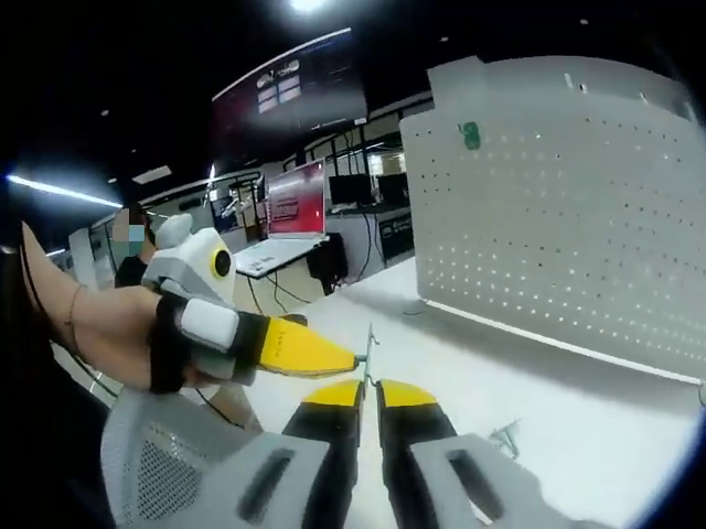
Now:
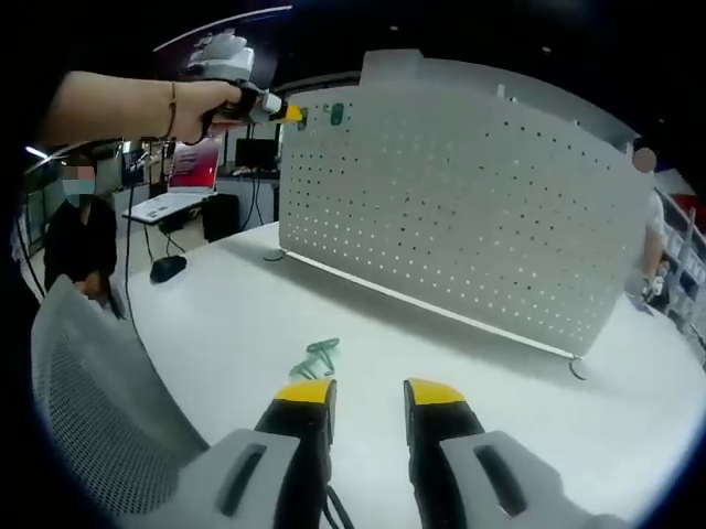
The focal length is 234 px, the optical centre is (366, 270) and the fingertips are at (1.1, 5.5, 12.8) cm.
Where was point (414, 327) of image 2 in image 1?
[574, 380]
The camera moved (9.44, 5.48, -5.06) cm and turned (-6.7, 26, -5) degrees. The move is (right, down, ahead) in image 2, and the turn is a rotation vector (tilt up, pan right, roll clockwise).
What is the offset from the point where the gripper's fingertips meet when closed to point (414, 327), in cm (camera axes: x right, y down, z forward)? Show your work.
Match in image 1: (574, 380)
Lens distortion: too large to triangulate
Depth ≈ 35.9 cm
Right of the camera ≈ 7.5 cm
Down from the camera ≈ 9.2 cm
From the fingertips = (right, down, depth) - fingertips = (7.5, 9.2, 35.9) - (1.1, 5.5, 12.8) = (6.4, 3.7, 23.1) cm
Between the fingers? no
